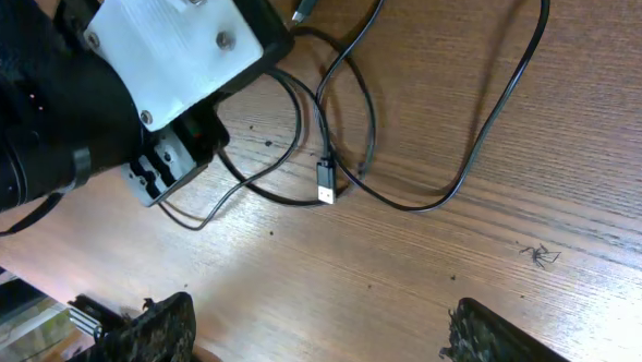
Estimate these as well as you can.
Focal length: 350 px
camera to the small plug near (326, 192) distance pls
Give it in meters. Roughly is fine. The depth is 0.26 m.
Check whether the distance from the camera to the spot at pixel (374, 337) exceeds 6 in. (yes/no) Yes
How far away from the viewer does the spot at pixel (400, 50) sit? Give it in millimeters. I'd say 204 mm.
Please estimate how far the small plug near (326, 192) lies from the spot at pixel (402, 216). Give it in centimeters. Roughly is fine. Somewhere around 6 cm.
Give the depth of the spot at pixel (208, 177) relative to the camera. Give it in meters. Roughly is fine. The camera is 0.33 m from the spot at pixel (208, 177).
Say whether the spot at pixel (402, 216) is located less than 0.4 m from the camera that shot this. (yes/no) Yes
